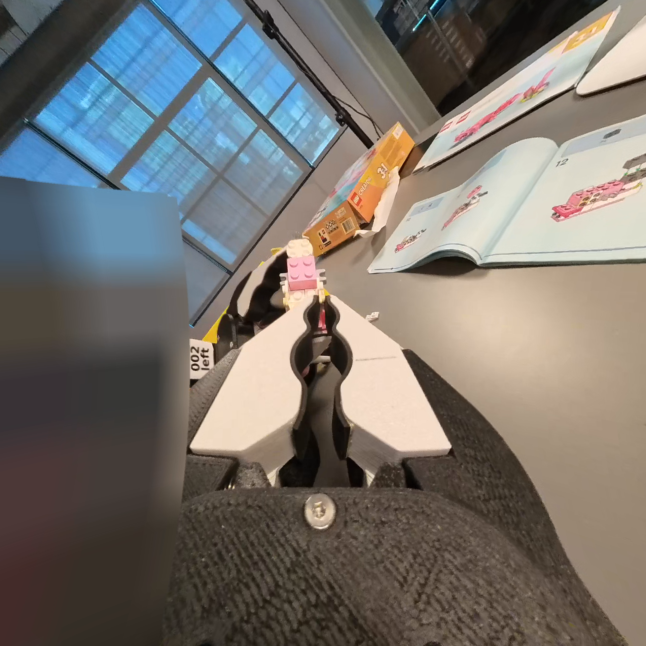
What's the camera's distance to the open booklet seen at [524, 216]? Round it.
The camera sees the open booklet seen at [524, 216] at a depth of 0.2m.
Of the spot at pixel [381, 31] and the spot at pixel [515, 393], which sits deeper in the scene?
Of the pair the spot at pixel [381, 31] and the spot at pixel [515, 393], the one farther out is the spot at pixel [381, 31].
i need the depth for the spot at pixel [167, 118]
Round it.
From where the picture was taken, the spot at pixel [167, 118] is about 2.6m away.
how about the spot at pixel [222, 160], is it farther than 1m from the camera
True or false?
true
